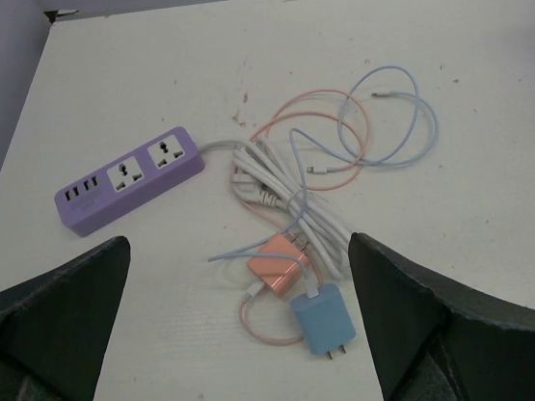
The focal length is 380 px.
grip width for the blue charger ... 4.0 centimeters
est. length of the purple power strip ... 15.7 centimeters
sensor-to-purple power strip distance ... 39.9 centimeters
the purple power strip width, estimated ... 5.7 centimeters
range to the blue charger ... 30.4 centimeters
